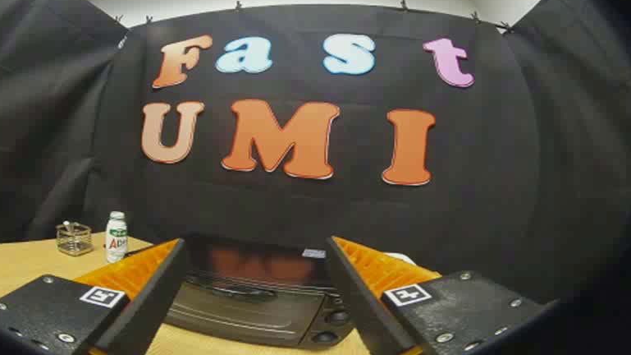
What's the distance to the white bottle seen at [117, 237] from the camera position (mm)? 536
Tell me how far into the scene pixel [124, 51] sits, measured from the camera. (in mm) 860
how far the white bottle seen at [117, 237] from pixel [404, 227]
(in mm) 812
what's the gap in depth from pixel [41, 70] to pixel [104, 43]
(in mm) 292
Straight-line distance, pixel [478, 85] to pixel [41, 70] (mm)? 1698
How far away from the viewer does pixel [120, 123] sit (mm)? 854
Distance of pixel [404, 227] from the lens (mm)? 770
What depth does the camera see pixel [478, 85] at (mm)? 758
